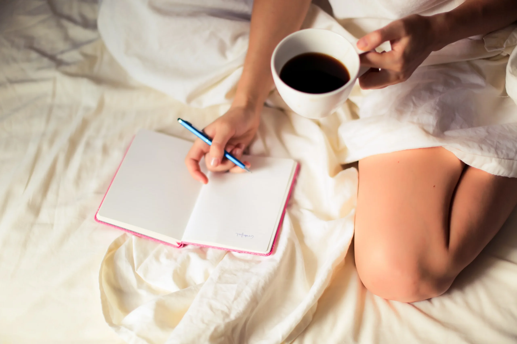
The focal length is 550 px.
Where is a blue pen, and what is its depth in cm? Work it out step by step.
Pixel: (210, 142)
Opposite edges: (178, 118), (250, 171)
Apparent size = sqrt((250 - 178)**2 + (171 - 118)**2) = 89 px
Actual size ~ 13.2 cm
Depth = focal length * actual size / apparent size = 550 * 13.2 / 89 = 81.6 cm
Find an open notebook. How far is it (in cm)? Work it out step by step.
Pixel: (194, 203)
Opposite edges: (109, 188), (284, 209)
Apparent size = sqrt((284 - 109)**2 + (209 - 188)**2) = 176 px
Actual size ~ 26.3 cm
Depth = focal length * actual size / apparent size = 550 * 26.3 / 176 = 82.2 cm
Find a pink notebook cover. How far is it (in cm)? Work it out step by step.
Pixel: (189, 243)
Opposite edges: (96, 214), (282, 220)
Apparent size = sqrt((282 - 96)**2 + (220 - 214)**2) = 186 px
Actual size ~ 26.9 cm
Depth = focal length * actual size / apparent size = 550 * 26.9 / 186 = 79.5 cm
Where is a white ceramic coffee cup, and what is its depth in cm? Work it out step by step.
Pixel: (315, 46)
Opposite edges: (309, 117), (320, 29)
Apparent size = sqrt((320 - 309)**2 + (117 - 29)**2) = 89 px
Actual size ~ 10.3 cm
Depth = focal length * actual size / apparent size = 550 * 10.3 / 89 = 63.7 cm
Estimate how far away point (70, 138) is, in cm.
88.8
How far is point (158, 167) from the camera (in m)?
0.859
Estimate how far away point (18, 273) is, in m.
0.782
